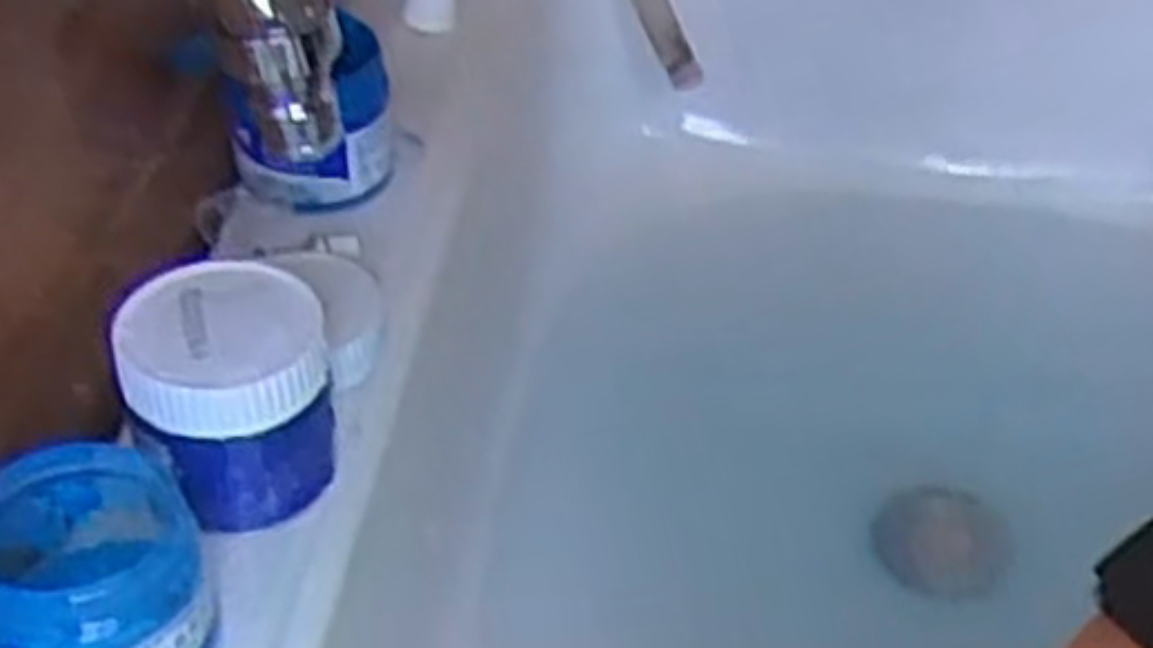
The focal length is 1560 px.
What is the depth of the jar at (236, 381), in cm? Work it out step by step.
Endpoints: (221, 260), (221, 534)
Real span ~ 7.9 cm
Apparent span = 534 - 260 = 274 px
Distance from the camera = focal length * real span / apparent span = 1560 * 7.9 / 274 = 45.0 cm
